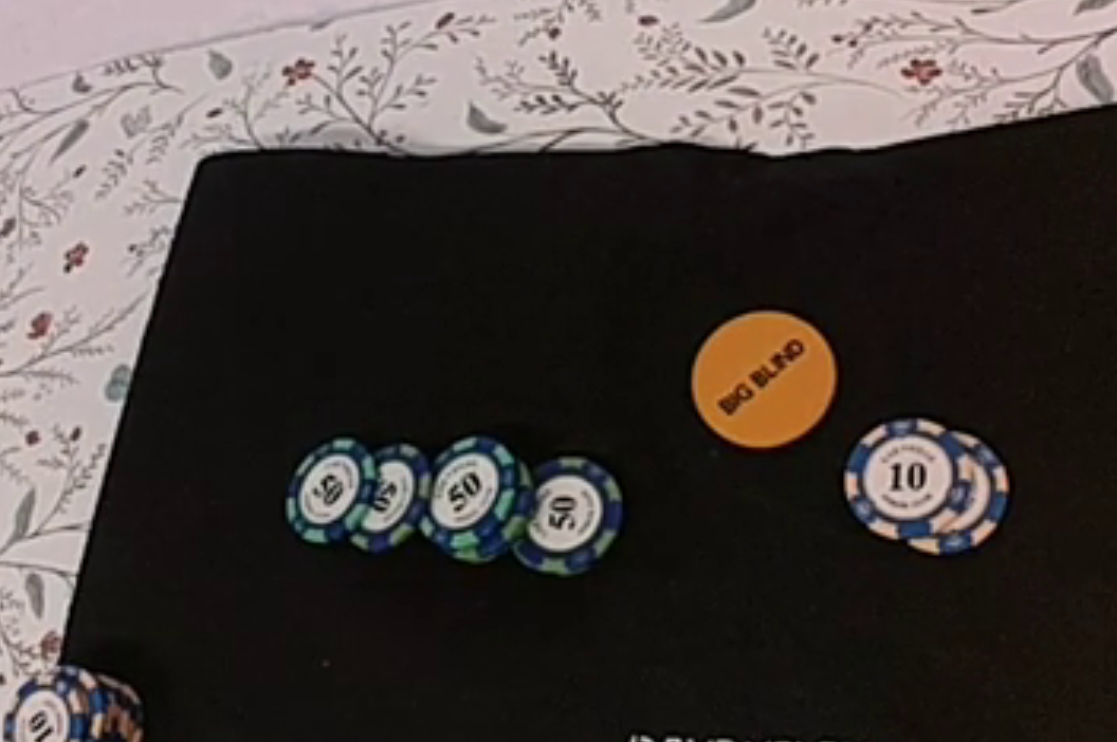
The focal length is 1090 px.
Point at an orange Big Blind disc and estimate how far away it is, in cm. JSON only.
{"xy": [769, 363], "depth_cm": 35.5}
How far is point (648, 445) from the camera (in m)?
0.357
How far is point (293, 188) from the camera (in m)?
0.440
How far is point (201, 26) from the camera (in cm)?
54.7
